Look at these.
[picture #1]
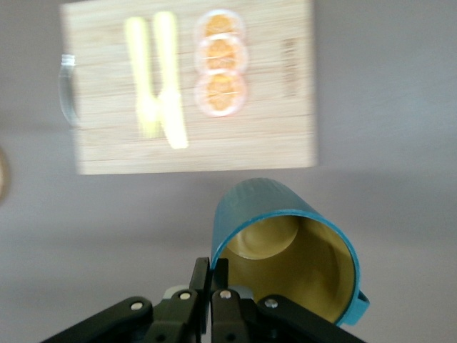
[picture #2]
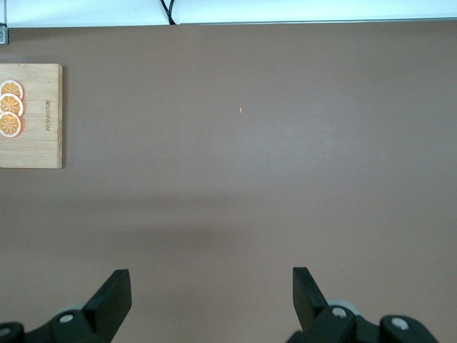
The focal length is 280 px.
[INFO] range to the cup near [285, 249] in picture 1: 9 inches
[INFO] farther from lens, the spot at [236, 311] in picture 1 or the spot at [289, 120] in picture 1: the spot at [289, 120] in picture 1
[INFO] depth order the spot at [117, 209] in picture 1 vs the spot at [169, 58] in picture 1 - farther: the spot at [117, 209] in picture 1
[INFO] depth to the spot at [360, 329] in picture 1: 14 inches
